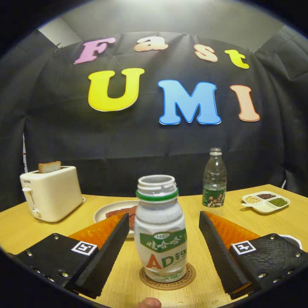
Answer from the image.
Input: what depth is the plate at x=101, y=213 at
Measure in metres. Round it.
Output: Approximately 0.33 metres.
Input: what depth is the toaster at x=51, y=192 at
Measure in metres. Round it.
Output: Approximately 0.28 metres.
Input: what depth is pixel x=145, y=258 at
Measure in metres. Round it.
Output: Approximately 0.11 metres.
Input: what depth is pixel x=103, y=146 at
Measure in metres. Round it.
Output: Approximately 0.67 metres.
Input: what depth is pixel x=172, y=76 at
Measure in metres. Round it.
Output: Approximately 0.70 metres.
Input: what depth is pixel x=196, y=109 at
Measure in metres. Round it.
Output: Approximately 0.69 metres.
